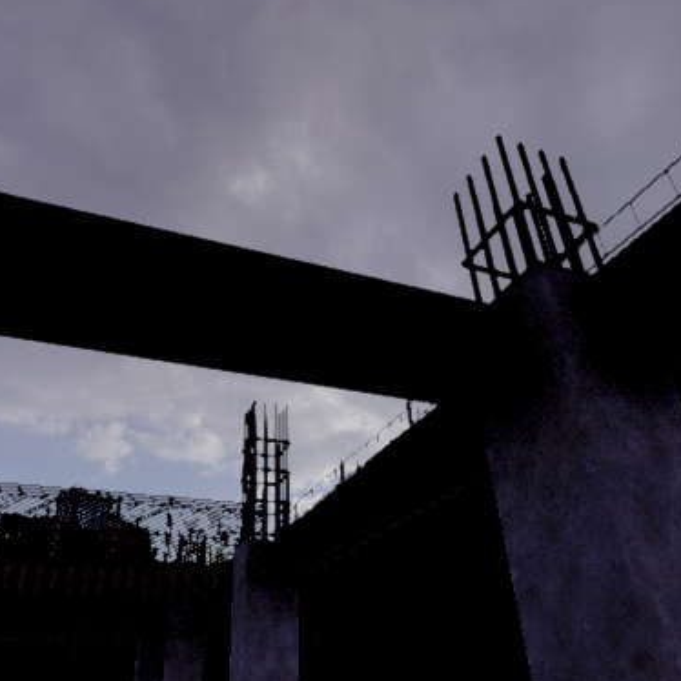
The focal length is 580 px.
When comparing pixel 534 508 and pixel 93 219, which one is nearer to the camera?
pixel 93 219

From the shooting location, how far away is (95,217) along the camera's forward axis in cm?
210

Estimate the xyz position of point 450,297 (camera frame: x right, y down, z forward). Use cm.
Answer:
(49, -18, 264)

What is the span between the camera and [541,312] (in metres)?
2.68

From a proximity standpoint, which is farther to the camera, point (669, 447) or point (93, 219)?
point (669, 447)

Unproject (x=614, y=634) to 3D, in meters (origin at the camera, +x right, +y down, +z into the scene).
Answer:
(0.94, 1.02, 2.02)

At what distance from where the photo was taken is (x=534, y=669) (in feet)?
7.58

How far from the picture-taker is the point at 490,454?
2819mm

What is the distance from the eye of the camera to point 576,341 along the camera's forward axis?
2.58 m

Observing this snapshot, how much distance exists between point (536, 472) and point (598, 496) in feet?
1.12

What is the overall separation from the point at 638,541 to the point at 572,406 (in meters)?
0.55

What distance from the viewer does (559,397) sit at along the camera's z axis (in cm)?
248

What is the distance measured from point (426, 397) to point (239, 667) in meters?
4.84

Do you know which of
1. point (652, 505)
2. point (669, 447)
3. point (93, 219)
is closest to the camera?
point (93, 219)

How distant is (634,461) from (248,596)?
501 centimetres

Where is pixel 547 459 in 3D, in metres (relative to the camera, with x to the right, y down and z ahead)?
(0.86, 0.51, 2.47)

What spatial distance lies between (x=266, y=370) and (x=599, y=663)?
162 centimetres

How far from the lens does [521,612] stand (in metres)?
2.43

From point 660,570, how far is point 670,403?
819mm

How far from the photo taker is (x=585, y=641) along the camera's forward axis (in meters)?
2.12

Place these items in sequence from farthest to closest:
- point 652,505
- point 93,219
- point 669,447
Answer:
point 669,447 > point 652,505 > point 93,219

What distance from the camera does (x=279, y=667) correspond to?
5948mm
